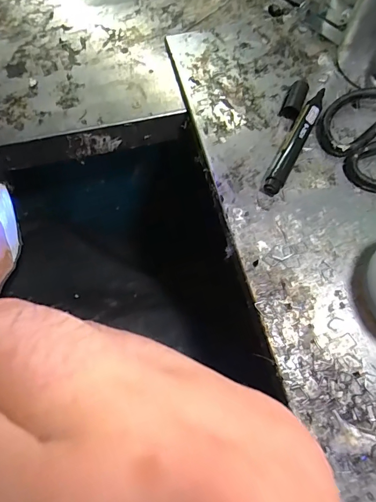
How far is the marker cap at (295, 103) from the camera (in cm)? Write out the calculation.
Edge pixels: (303, 79), (286, 118)
Actual size parallel to the image plane ≈ 4.0 cm
Size in the image = √((303 - 286)² + (118 - 79)²) = 43 px
Focal length ≈ 380 px
Distance = focal length × actual size / size in the image = 380 × 4.0 / 43 = 35.3 cm
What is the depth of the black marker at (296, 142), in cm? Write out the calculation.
Edge pixels: (321, 88), (268, 195)
Actual size parallel to the image plane ≈ 11.0 cm
Size in the image = √((321 - 268)² + (195 - 88)²) = 119 px
Distance = focal length × actual size / size in the image = 380 × 11.0 / 119 = 35.1 cm
